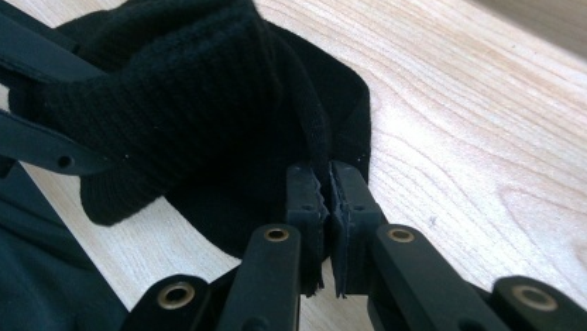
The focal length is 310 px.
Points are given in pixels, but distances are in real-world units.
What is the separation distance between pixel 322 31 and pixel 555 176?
0.106 meters

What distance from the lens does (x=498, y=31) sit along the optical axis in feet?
0.397

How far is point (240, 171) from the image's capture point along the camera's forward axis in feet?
0.365

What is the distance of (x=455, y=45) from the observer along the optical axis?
0.405 feet

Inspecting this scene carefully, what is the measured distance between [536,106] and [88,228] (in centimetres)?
19.3

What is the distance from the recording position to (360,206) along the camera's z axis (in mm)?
76

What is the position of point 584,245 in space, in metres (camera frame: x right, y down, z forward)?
(0.096, 0.027, 0.101)

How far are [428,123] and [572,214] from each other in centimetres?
5.6

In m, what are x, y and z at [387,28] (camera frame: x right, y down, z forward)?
(0.040, -0.059, 0.131)

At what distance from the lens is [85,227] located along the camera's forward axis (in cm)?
14.0

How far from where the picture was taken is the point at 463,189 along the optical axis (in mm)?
112

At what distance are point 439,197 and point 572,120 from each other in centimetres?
5.4

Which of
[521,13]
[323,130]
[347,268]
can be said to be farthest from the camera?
[521,13]

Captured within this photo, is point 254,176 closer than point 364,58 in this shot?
Yes

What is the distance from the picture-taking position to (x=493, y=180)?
0.110 meters

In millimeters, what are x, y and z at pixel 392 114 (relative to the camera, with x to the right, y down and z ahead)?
(40, -20, 123)

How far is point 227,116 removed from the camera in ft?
0.299

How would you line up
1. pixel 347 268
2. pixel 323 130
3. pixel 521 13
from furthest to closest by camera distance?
1. pixel 521 13
2. pixel 323 130
3. pixel 347 268

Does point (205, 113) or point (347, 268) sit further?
point (205, 113)

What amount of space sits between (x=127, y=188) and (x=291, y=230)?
6.6 cm

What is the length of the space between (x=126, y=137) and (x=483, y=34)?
13.8 centimetres

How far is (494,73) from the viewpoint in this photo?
118 millimetres
